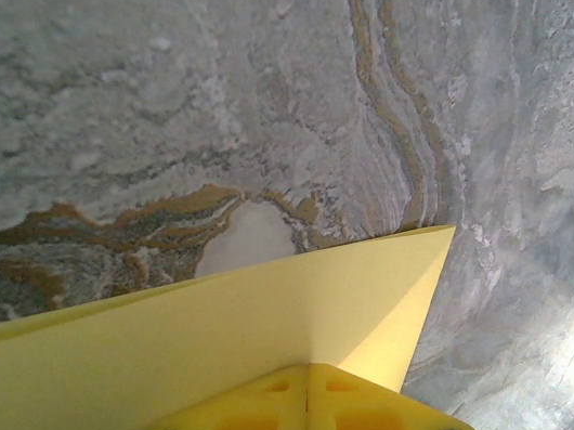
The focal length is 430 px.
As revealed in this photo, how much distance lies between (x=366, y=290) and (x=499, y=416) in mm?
198

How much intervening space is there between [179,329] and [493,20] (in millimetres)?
82

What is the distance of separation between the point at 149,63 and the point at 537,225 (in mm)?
143

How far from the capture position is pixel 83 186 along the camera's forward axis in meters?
0.05

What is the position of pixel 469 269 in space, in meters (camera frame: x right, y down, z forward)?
(0.054, 0.016, 0.124)

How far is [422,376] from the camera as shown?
13.6 cm

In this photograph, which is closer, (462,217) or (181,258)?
(181,258)

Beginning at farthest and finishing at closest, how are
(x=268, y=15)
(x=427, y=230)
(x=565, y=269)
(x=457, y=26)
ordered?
(x=565, y=269), (x=427, y=230), (x=457, y=26), (x=268, y=15)

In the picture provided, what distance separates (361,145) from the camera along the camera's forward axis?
7.4cm

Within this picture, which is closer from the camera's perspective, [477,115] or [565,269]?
[477,115]

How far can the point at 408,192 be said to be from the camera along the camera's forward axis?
0.292ft

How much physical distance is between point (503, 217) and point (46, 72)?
0.397 ft

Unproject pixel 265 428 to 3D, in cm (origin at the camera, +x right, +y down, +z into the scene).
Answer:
(-0.4, 3.6, 7.0)

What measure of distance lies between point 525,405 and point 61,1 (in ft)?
1.05

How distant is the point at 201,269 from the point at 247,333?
0.02 meters

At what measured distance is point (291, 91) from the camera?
6.1 cm

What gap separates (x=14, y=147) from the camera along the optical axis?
43 mm

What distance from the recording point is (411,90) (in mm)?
77

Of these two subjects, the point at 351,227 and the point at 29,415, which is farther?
the point at 351,227

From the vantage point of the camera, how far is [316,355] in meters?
0.09

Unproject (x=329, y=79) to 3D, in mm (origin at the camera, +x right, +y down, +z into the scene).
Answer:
(6, -20, 65)

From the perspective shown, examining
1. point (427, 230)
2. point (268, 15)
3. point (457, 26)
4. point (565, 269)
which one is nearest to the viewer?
point (268, 15)

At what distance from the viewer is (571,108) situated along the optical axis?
123 millimetres
